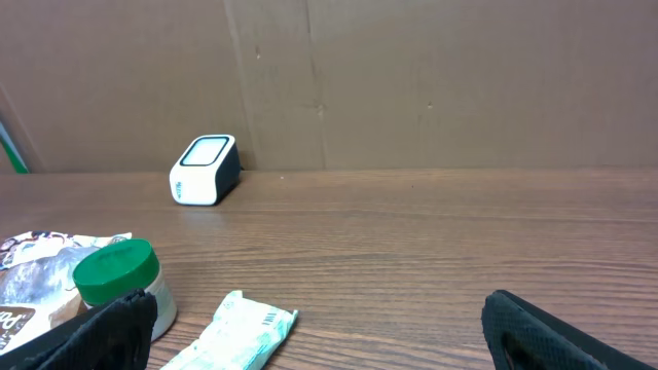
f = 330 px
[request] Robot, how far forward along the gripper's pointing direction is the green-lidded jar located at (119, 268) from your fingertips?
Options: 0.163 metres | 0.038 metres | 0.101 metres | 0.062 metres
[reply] 0.163 metres
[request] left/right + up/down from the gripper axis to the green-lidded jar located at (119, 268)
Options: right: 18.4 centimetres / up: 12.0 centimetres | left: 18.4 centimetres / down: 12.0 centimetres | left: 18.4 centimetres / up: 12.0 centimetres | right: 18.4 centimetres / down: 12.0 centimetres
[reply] left: 18.4 centimetres / down: 12.0 centimetres
